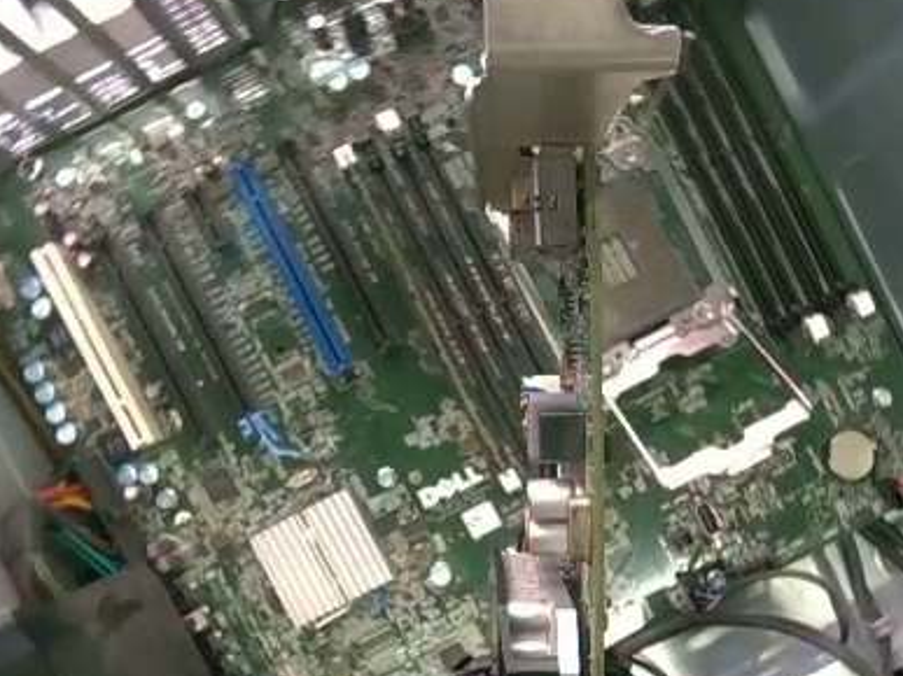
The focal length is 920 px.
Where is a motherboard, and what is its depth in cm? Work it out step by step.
Pixel: (264, 306)
Edge pixels: (95, 493), (790, 120)
Size in the image = sqrt((790 - 95)**2 + (493 - 120)**2) = 789 px
Actual size ~ 31.3 cm
Distance from the camera = focal length * actual size / size in the image = 920 * 31.3 / 789 = 36.5 cm
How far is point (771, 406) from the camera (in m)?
0.376
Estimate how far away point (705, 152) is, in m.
0.370
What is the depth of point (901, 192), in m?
0.325
